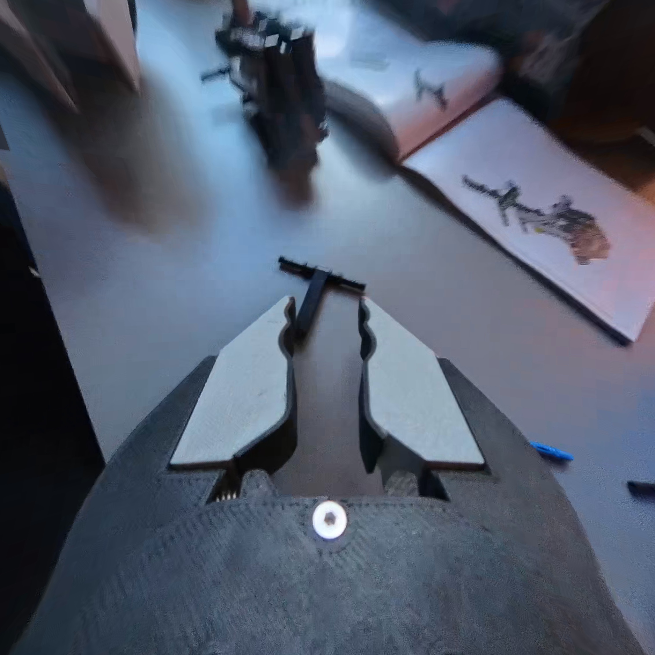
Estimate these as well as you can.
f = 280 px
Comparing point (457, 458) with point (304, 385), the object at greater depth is point (304, 385).
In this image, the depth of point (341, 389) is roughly 154 millimeters.
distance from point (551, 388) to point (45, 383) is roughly 330 millimeters
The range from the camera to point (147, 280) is 165 millimeters.
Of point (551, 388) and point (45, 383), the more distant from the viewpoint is point (45, 383).
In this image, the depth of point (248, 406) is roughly 76 millimeters.
